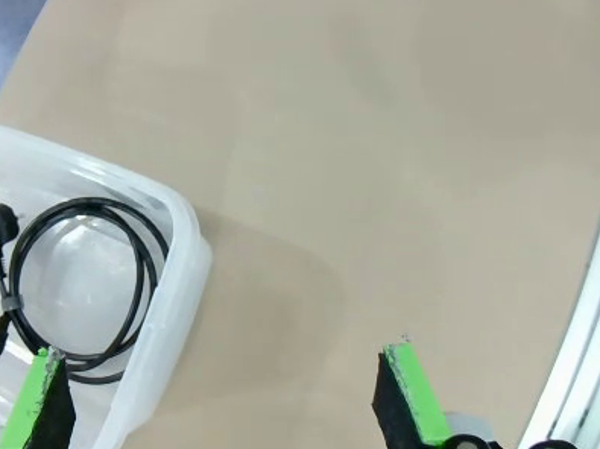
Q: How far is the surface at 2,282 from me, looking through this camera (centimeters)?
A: 43.6 centimeters.
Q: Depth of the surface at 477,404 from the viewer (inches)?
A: 15.5 inches.
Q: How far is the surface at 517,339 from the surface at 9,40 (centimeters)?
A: 189.9 centimeters.
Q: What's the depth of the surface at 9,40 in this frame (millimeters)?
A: 1685 millimeters.
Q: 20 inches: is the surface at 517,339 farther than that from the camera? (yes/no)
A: No.
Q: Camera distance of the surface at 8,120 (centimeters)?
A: 52.0 centimeters.
